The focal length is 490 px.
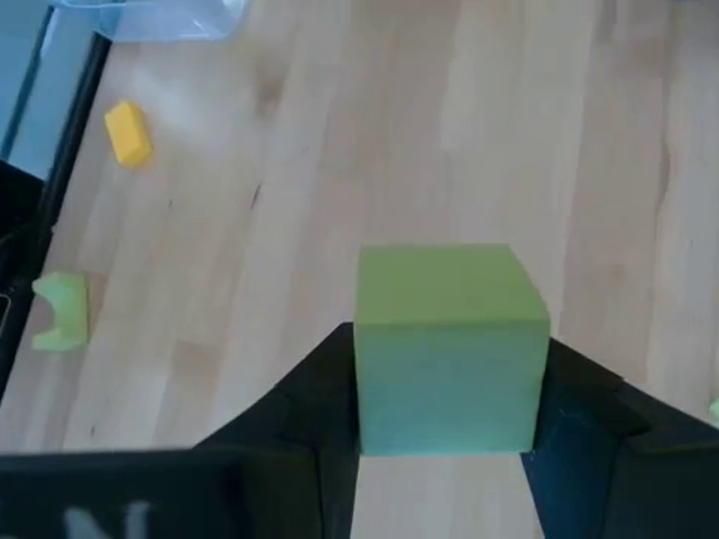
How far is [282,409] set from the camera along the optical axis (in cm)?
6.8

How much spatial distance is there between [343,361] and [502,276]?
0.115 ft

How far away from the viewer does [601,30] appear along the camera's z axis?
1.020ft

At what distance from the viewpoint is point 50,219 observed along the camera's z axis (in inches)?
19.59

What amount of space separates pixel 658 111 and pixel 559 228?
0.306 feet

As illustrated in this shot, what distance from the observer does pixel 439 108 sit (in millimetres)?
348

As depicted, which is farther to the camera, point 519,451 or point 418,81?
point 418,81

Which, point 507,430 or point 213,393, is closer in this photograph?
point 507,430

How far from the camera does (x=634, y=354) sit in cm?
26.3

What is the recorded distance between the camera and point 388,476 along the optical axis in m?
0.30

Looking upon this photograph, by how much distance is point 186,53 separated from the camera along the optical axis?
0.47 metres

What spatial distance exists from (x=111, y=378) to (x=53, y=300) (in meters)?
0.09

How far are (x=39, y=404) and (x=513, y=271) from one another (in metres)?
0.49

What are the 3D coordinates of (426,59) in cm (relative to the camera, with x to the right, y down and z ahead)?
(5.0, -15.8, 36.2)

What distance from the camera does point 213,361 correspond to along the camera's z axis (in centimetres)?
38.0

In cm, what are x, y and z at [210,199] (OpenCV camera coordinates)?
(-12.5, -5.9, 41.8)

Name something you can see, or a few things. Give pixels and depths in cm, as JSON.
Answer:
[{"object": "green cube", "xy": [445, 348], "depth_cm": 8.3}]
